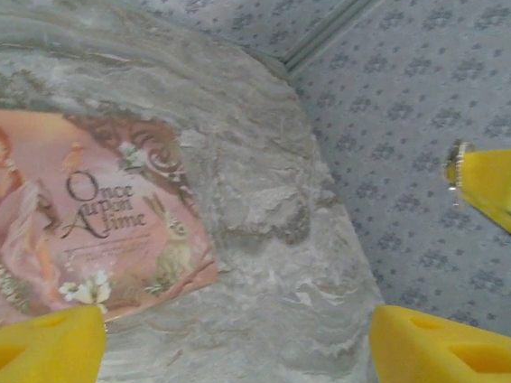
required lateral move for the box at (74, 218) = left
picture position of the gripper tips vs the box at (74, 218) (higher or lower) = lower
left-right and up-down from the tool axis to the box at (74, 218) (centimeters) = left 12.7 / down 6.6
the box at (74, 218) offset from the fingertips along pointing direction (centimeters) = 17.0
